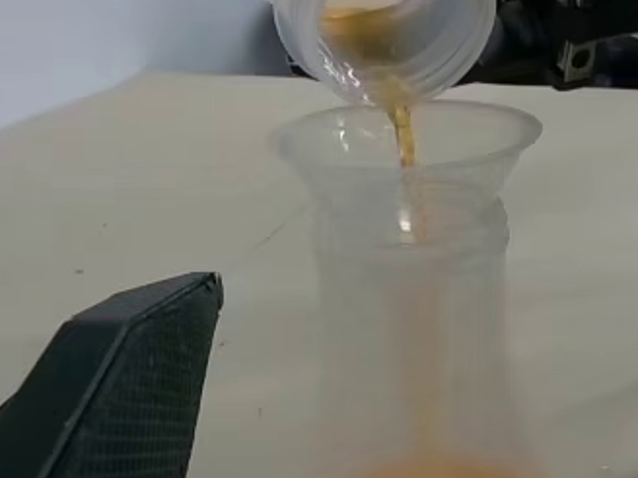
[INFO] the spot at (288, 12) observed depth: 19.6 cm
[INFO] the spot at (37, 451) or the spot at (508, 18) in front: the spot at (37, 451)
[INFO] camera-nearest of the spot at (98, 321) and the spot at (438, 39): the spot at (98, 321)
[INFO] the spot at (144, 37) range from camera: 85.8 cm
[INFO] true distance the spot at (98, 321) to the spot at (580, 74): 16.1 cm
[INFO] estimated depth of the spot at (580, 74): 20.0 cm
